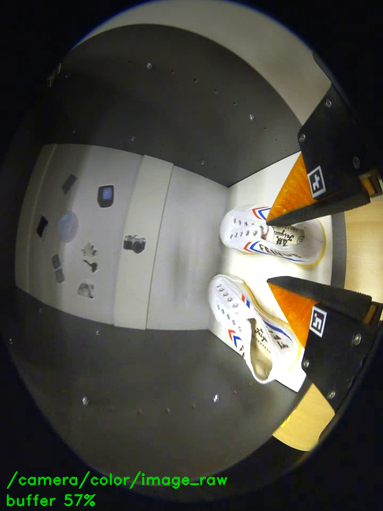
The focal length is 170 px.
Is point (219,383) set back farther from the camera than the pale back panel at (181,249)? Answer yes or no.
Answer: no
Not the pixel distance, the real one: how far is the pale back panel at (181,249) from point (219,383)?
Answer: about 9.6 inches
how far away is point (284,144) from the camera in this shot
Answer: about 7.3 inches
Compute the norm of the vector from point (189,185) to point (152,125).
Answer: about 6.2 inches
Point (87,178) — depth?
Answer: about 9.9 inches
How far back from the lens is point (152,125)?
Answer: about 8.2 inches
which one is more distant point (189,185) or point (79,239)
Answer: point (189,185)
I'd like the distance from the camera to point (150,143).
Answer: about 10.0 inches
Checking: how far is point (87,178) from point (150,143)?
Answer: about 6.0 inches
